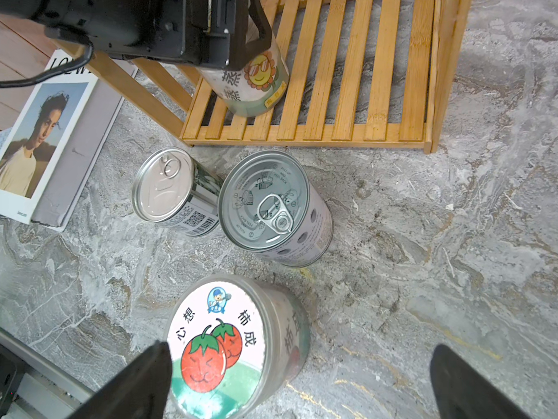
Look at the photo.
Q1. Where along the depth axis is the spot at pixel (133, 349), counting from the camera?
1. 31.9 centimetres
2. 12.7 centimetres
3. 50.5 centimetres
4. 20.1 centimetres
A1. 1

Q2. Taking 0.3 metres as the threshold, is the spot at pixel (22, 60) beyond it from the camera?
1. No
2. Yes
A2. 2

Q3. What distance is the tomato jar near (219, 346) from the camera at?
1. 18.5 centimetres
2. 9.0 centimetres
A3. 1

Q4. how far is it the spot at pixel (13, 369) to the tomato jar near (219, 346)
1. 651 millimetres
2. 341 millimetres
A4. 2

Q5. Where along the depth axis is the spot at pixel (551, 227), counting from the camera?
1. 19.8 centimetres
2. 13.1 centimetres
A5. 1

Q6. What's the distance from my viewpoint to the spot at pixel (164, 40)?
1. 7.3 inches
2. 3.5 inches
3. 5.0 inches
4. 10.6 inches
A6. 1

